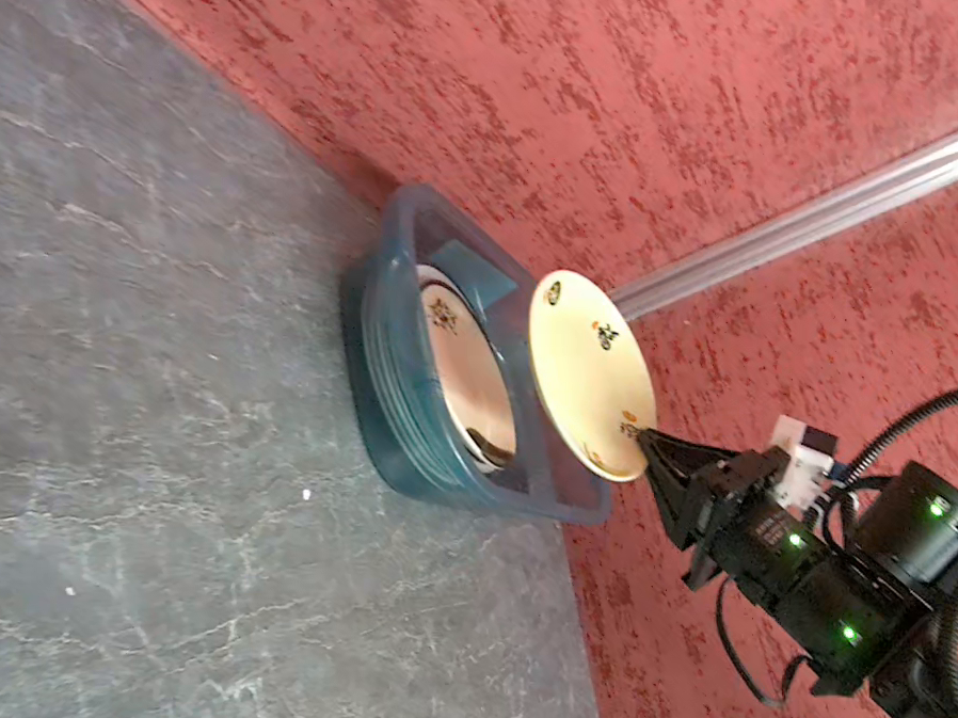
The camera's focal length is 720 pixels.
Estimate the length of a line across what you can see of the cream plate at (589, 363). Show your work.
Physical size ≈ 17.0 cm
Edge pixels: (546, 276), (637, 476)
Size in pixels = √((637 - 546)² + (476 - 276)²) = 220 px
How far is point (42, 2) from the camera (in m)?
0.39
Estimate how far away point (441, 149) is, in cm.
66.2
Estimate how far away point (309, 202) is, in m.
0.58
